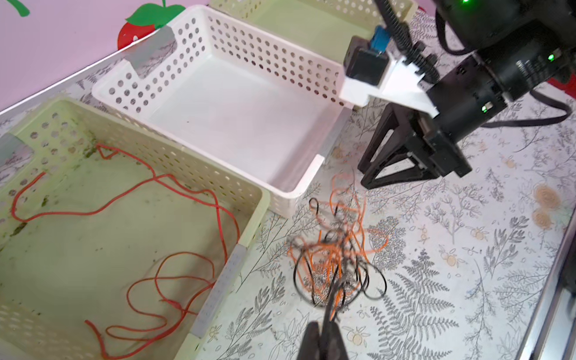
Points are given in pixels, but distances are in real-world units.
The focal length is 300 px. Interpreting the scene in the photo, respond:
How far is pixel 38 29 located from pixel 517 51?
2.033 feet

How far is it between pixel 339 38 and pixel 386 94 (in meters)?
0.361

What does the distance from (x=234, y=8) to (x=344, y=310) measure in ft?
1.595

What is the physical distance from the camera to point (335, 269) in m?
0.368

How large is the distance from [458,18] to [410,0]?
0.342 metres

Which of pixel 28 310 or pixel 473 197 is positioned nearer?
pixel 28 310

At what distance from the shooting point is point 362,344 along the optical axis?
13.07 inches

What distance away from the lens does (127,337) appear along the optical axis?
1.128ft

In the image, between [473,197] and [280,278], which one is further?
[473,197]

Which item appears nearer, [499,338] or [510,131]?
[499,338]

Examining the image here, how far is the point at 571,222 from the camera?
384 millimetres

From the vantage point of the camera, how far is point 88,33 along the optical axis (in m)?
0.522

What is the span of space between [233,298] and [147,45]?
33.8 centimetres

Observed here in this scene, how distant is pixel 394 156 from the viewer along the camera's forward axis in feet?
0.918

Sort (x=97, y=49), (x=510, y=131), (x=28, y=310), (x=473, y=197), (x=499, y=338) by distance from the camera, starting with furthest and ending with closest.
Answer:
(x=97, y=49)
(x=510, y=131)
(x=473, y=197)
(x=28, y=310)
(x=499, y=338)

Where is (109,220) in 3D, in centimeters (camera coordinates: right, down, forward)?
(-22.0, 4.6, 40.2)

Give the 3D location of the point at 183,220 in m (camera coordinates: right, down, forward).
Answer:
(-0.131, 0.048, 0.399)

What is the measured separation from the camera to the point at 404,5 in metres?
0.493

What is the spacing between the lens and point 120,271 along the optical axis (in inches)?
14.75

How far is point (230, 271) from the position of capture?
29.0 cm

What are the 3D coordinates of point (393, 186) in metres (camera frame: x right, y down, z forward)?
(0.155, 0.009, 0.417)

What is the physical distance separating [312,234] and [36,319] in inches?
11.96

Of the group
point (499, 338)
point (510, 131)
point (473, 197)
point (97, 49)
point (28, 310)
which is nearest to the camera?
point (499, 338)
